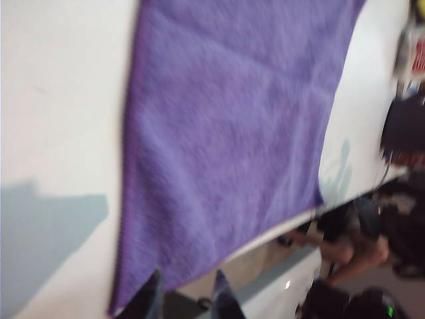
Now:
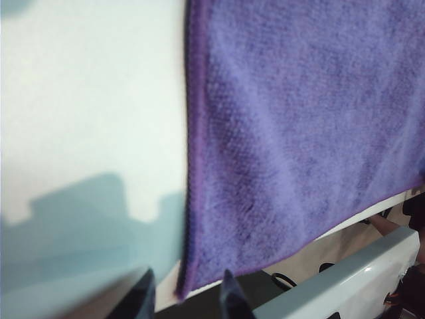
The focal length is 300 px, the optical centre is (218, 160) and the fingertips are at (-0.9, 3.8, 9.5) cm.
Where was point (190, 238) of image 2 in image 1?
[120, 265]
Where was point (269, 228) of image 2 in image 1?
[186, 253]
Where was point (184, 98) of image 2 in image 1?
[121, 164]
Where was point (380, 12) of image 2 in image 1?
[262, 94]
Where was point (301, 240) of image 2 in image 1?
[213, 260]
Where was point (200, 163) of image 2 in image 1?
[131, 207]
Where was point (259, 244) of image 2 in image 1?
[178, 266]
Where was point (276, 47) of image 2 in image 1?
[187, 124]
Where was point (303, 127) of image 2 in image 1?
[210, 175]
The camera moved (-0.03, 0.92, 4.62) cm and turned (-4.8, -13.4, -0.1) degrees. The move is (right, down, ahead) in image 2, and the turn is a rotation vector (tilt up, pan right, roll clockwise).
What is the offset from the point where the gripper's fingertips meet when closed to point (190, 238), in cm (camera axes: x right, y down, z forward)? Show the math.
Same point in image 1: (120, 265)
Lens distortion: small
Without the rotation = (120, 265) rotated by (4.8, 13.4, 0.1) degrees = (195, 233)
Disparity in x = 195 - 190 = 5 px, too small to triangulate
Estimated depth ≈ 11.7 cm
Right of the camera = (x - centre x) · depth / focal length = (190 - 218) · 11.7 / 300 = -1.1 cm
Down from the camera = (y - centre y) · depth / focal length = (238 - 160) · 11.7 / 300 = 3.0 cm
From the fingertips = (right, down, depth) - fingertips = (-1.1, 3.0, 11.7) - (-0.9, 3.8, 9.5) = (-0.2, -0.8, 2.2) cm
Between the fingers? no
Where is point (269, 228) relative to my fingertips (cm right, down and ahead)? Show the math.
Same point in image 1: (186, 253)
Lens distortion: small, but the point shifts too little to triangulate reliably
Estimated depth ≈ 14.2 cm
Right of the camera = (x - centre x) · depth / focal length = (269 - 218) · 14.2 / 300 = 2.4 cm
Down from the camera = (y - centre y) · depth / focal length = (228 - 160) · 14.2 / 300 = 3.2 cm
From the fingertips = (right, down, depth) - fingertips = (2.4, 3.2, 14.2) - (-0.9, 3.8, 9.5) = (3.3, -0.6, 4.7) cm
Between the fingers? no
